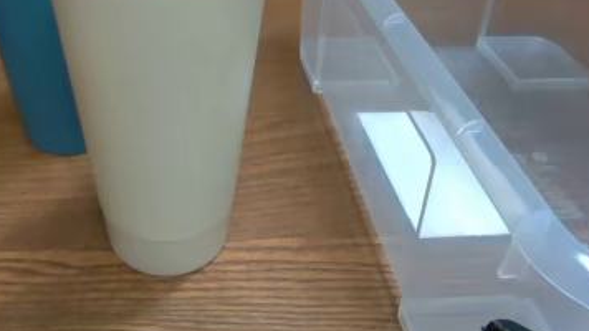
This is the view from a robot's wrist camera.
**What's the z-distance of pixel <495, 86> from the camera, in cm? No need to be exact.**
47

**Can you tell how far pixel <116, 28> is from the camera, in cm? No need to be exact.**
18

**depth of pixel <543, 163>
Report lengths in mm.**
397

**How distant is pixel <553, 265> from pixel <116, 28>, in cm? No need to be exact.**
15

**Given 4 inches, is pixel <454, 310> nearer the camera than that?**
Nope

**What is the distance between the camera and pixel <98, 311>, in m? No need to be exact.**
0.26

